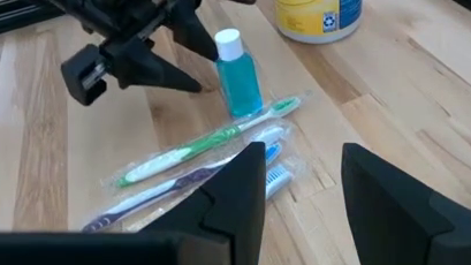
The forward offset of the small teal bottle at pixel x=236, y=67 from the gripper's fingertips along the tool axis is 0.228 meters.
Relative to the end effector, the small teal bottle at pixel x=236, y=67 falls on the left.
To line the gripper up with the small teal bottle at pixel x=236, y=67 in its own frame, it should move 0.040 meters to the left and 0.041 meters down.
